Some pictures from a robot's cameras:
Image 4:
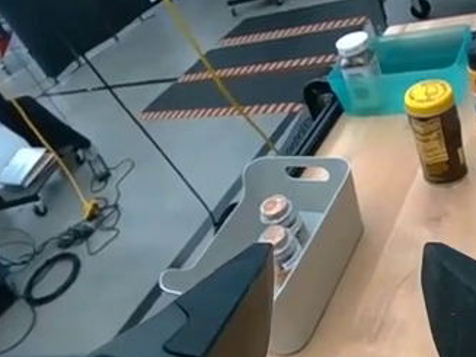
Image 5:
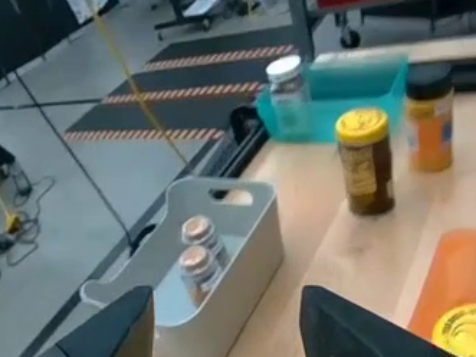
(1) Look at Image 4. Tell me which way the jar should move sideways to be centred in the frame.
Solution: Left.
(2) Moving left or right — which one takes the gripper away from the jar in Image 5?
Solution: Left.
